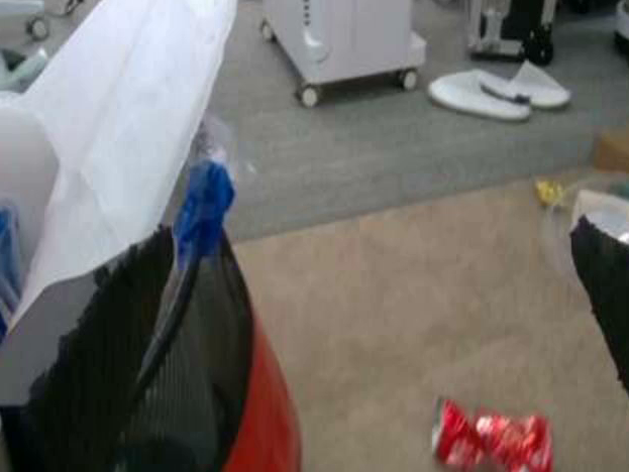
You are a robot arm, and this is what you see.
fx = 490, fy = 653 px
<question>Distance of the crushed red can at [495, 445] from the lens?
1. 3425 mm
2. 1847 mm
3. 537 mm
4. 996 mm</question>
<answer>3. 537 mm</answer>
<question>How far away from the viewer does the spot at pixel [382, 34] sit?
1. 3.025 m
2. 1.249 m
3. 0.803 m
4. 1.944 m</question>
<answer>2. 1.249 m</answer>
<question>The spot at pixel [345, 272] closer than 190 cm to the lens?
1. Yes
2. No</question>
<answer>1. Yes</answer>
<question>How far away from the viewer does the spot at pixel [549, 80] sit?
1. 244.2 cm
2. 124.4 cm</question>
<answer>2. 124.4 cm</answer>
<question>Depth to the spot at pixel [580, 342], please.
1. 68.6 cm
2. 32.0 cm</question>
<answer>1. 68.6 cm</answer>
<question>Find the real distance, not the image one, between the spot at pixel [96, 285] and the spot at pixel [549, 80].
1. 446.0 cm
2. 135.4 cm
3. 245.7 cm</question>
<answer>2. 135.4 cm</answer>
